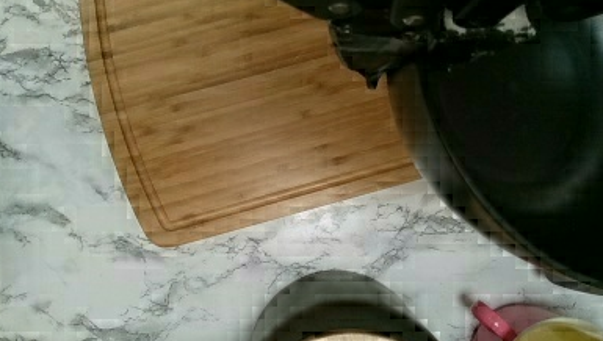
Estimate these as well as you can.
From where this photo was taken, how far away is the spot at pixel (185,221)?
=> 44.9 cm
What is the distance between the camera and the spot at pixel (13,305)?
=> 46.5 cm
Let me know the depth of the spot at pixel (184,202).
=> 44.9 cm
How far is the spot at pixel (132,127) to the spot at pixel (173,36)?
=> 9.3 cm
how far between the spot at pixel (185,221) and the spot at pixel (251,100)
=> 12.8 cm
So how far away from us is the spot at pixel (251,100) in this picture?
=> 45.4 cm
